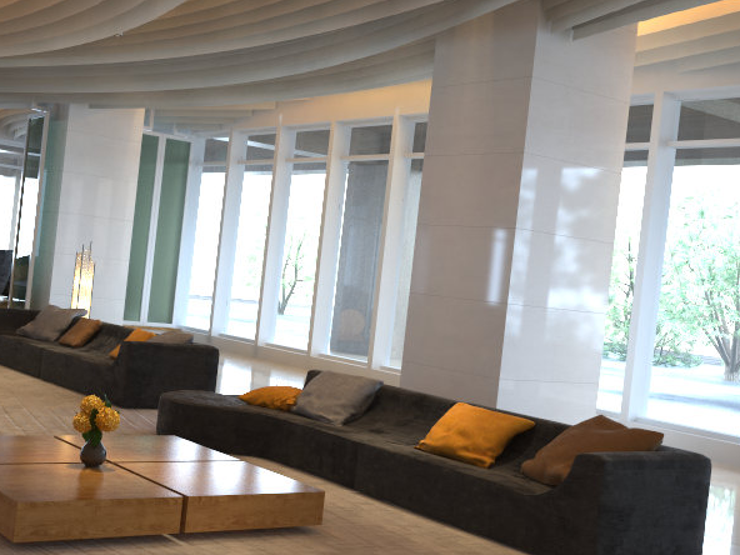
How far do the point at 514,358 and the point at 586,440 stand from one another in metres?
3.18

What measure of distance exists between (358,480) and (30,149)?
484 inches

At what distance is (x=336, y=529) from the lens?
5.71 meters

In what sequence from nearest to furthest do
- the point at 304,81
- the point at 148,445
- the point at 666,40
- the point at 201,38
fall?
the point at 148,445, the point at 666,40, the point at 201,38, the point at 304,81

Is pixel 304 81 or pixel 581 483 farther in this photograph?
pixel 304 81

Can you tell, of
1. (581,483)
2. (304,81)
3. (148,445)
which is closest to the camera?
(581,483)

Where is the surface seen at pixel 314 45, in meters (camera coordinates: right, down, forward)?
(-0.58, -2.41, 11.53)

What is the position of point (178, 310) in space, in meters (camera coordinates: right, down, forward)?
(-3.26, 0.56, 18.73)

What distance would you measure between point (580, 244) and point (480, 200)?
3.15 ft

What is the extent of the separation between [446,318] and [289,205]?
725 cm

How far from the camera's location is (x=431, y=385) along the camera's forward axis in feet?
32.1

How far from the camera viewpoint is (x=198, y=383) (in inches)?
383

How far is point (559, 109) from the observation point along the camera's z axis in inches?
369

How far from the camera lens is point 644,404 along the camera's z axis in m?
11.2

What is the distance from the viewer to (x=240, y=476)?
18.7ft

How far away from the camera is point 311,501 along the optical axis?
5521mm

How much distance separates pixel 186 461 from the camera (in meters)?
6.00

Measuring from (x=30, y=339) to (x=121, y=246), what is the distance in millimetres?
5689

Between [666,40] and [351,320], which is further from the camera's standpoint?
[351,320]

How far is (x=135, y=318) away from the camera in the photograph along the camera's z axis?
18098 mm

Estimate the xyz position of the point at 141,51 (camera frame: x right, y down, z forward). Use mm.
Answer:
(-2547, -2517, 12318)

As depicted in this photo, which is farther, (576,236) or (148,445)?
(576,236)

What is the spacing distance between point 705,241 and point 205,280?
9.56m
